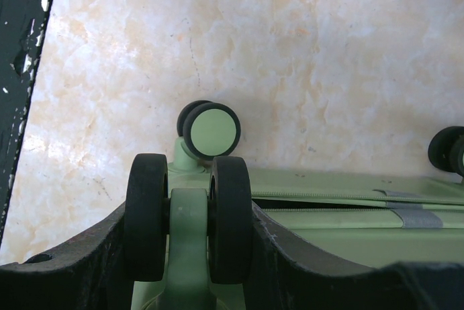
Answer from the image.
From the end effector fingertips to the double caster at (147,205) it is 4.6 centimeters.
